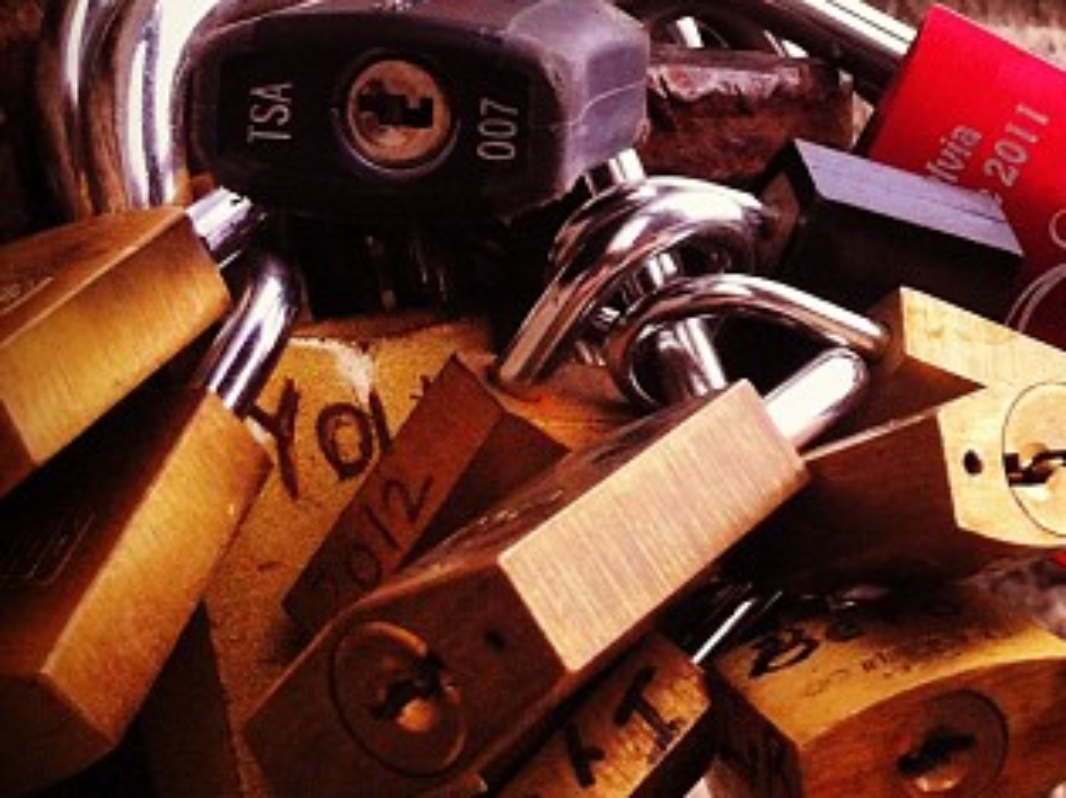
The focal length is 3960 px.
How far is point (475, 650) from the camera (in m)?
0.295
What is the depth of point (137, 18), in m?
0.348
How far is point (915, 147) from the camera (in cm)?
39.4
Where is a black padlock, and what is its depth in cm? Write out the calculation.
Position in the image: (421, 99)
Opposite edges: (194, 116), (644, 86)
Size in the image = sqrt((644 - 194)**2 + (116 - 86)**2) = 451 px
True size ~ 3.7 cm
Distance = focal length * true size / size in the image = 3960 * 3.7 / 451 = 32.5 cm
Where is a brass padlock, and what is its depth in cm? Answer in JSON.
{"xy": [235, 661], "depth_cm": 32.6}
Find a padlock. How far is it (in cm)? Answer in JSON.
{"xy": [1060, 184], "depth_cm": 39.5}
